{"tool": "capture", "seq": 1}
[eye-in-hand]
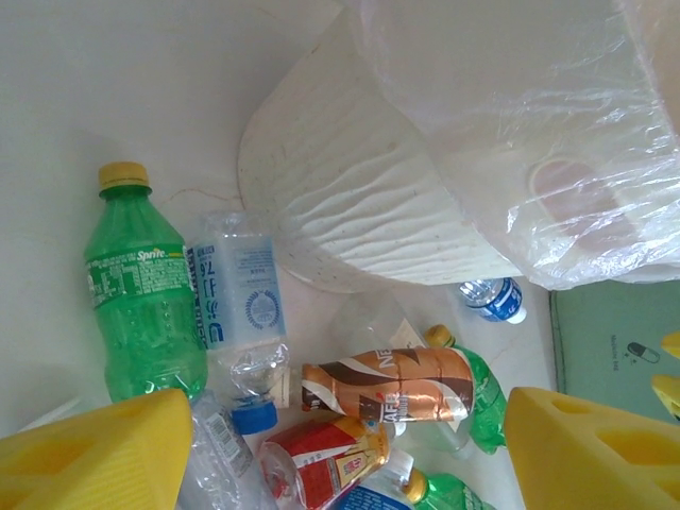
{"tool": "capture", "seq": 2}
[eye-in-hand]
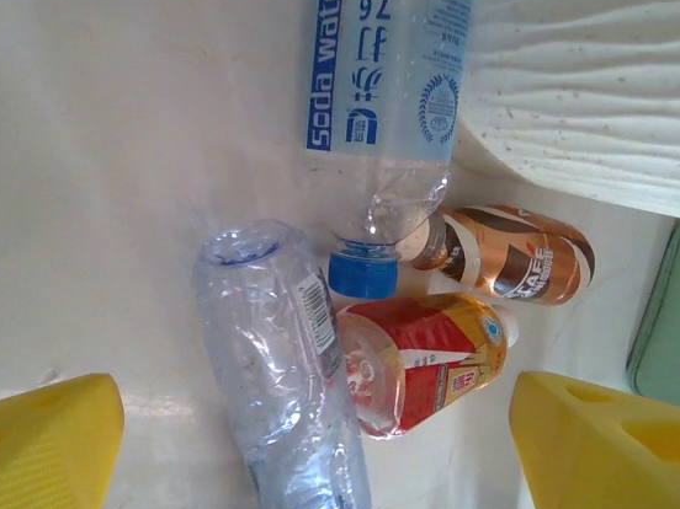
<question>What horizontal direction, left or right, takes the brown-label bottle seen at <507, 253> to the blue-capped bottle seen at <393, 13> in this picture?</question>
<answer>left</answer>
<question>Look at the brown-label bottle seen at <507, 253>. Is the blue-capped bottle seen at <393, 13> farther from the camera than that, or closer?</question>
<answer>closer</answer>
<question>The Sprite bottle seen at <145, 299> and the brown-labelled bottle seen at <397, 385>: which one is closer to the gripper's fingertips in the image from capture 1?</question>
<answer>Sprite bottle</answer>
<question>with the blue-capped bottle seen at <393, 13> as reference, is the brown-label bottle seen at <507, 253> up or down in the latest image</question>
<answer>down</answer>
